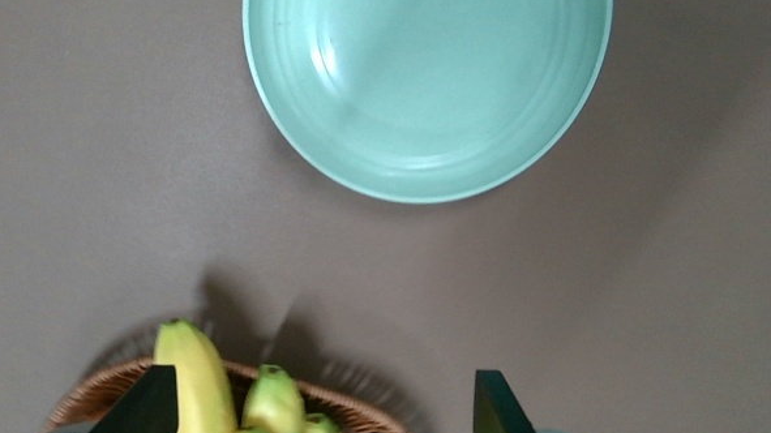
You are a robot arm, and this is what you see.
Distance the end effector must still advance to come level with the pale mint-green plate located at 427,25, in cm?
14.2 cm

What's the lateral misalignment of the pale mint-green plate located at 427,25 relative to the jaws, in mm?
50 mm to the right

